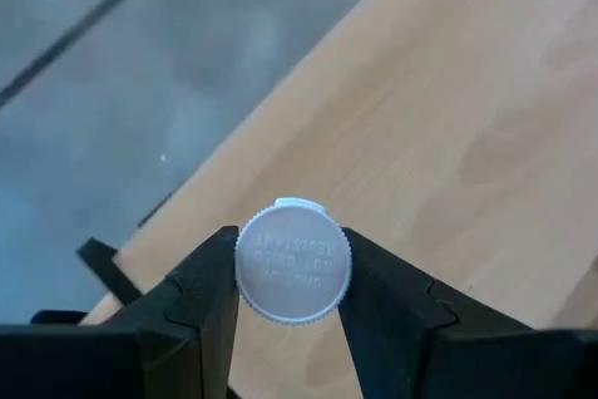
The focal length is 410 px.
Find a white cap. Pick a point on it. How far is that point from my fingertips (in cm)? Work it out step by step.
Where the fingertips would meet: at (293, 247), depth ≈ 11.0 cm
White cap: at (293, 249), depth ≈ 9.0 cm
Forward = object depth − fingertip depth = 9.0 − 11.0 = -2.0 cm
Right of the fingertips ≈ -0.2 cm
Down from the fingertips ≈ -0.3 cm
Straight-line distance = √(forward² + right² + down²) = √((-2.0)² + (-0.2)² + (-0.3)²) = 2.0 cm
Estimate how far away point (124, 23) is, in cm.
165.2
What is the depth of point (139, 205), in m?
1.362
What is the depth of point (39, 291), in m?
1.306
